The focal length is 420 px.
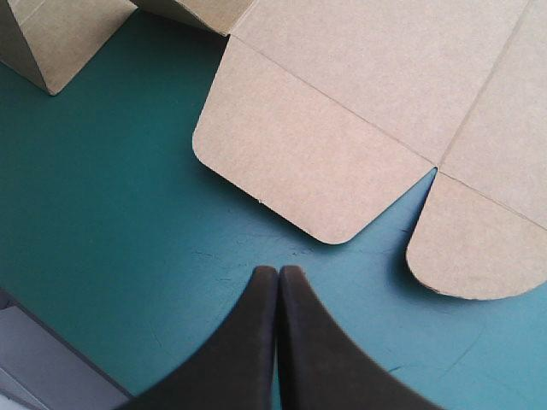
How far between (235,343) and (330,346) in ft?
0.058

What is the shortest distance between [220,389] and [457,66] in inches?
13.74

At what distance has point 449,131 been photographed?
13.05 inches

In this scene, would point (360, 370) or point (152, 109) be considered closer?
point (360, 370)

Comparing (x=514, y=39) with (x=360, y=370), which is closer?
(x=360, y=370)

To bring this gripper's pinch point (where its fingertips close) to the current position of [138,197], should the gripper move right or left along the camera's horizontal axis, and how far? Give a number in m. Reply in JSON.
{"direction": "left", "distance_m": 0.106}

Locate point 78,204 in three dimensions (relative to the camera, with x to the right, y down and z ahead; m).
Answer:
(-0.150, 0.015, 0.328)

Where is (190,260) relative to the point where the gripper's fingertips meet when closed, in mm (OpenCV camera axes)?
(-63, 24, 192)

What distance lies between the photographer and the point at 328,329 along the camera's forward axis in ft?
0.281

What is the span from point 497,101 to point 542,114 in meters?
0.036

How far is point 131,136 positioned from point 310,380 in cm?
30.9

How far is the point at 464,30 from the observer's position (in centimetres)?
35.8

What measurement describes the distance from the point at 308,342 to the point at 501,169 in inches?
11.92

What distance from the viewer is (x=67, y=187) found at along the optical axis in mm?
333

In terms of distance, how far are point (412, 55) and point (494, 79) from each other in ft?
0.227

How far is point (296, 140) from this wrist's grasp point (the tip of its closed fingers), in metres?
0.216

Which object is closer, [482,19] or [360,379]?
[360,379]

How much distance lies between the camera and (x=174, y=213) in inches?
12.84

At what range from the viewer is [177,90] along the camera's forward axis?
35.5 centimetres

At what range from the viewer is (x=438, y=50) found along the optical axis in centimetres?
35.3

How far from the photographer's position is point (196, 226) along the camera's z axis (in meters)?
0.323

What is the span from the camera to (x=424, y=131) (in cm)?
33.2

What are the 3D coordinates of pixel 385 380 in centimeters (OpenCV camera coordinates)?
(1.8, 3.1, 6.8)

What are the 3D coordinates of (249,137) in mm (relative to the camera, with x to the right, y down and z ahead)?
(-18, -37, 327)

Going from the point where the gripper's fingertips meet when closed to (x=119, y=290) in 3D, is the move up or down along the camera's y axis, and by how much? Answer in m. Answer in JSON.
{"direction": "down", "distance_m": 0.045}
